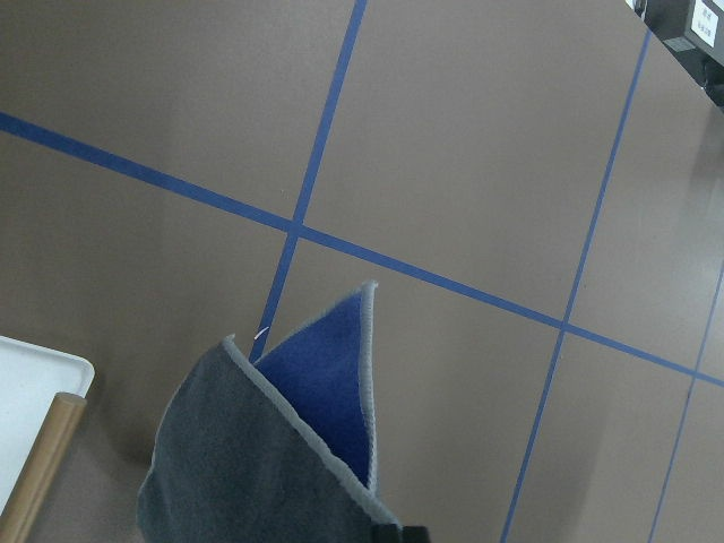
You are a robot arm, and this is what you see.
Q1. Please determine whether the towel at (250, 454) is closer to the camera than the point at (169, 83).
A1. Yes.

